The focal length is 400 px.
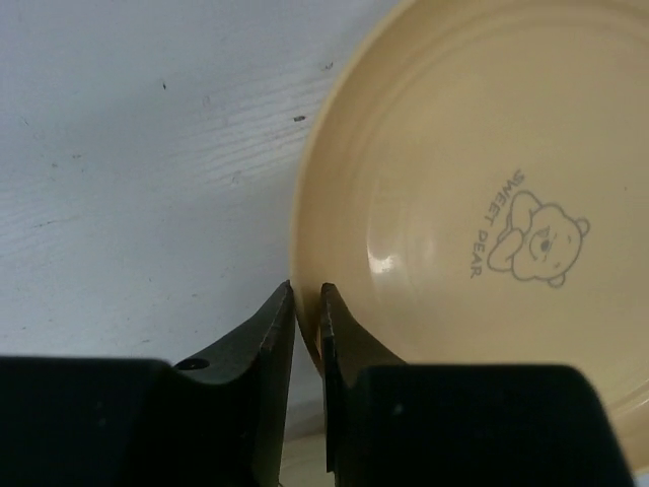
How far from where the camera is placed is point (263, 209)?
0.157 m

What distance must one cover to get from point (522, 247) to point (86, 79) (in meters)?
0.177

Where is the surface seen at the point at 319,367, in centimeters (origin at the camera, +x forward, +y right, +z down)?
(15.6, -0.2, 4.6)

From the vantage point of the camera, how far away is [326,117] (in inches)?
5.62

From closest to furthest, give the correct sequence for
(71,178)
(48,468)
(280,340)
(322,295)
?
1. (48,468)
2. (280,340)
3. (322,295)
4. (71,178)

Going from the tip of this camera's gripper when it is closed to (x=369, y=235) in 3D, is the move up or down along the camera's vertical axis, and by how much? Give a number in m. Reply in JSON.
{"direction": "up", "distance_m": 0.022}

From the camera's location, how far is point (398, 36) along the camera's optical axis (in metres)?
0.137

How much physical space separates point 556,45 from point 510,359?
4.81 inches

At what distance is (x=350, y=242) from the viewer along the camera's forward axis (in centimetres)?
15.4

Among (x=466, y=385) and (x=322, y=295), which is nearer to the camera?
(x=466, y=385)

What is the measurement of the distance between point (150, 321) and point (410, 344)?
107 millimetres

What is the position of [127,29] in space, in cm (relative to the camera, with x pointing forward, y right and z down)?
(14.2, -7.2, -8.0)

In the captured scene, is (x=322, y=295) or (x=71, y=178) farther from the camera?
(x=71, y=178)

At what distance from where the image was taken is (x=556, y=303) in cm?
16.2

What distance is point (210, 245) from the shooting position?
15.9cm

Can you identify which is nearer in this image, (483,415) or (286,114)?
(483,415)

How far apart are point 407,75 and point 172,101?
87 mm

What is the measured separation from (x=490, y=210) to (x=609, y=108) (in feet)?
0.187

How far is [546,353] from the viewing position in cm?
16.6

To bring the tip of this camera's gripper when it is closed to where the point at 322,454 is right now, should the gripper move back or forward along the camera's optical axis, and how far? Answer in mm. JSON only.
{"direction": "forward", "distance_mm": 22}

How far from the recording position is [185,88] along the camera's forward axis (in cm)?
14.7

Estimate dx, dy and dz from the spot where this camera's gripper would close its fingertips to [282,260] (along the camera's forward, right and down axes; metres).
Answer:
(0.012, -0.011, -0.012)

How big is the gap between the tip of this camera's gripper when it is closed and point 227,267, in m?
0.036

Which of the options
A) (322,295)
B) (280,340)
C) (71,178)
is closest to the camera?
(280,340)

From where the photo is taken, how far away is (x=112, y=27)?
14.2cm

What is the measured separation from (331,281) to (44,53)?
134mm

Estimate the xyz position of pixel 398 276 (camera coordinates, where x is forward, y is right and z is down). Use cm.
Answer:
(15.7, 2.9, 1.1)
